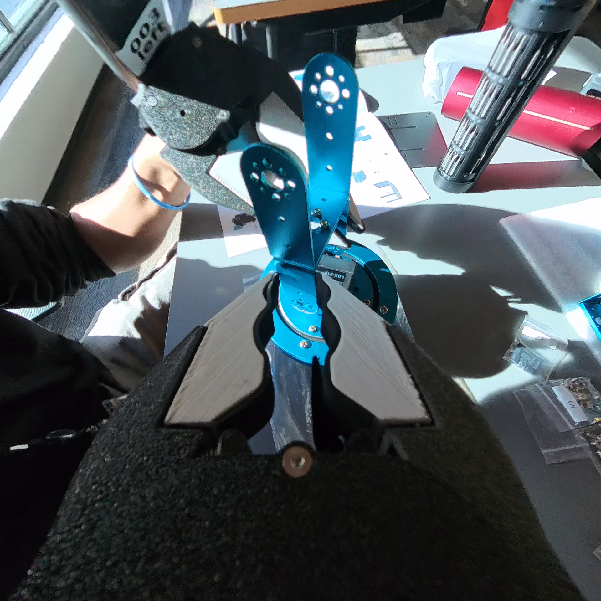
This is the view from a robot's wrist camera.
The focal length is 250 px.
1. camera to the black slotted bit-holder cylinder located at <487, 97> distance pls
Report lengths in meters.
0.257 meters
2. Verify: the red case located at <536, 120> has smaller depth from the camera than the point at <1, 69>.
yes
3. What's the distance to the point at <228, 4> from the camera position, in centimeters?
67.2 centimeters
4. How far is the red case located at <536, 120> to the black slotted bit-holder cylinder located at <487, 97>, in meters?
0.159 meters
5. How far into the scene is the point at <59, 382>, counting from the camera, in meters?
0.333 meters
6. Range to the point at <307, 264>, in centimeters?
12.5 centimeters
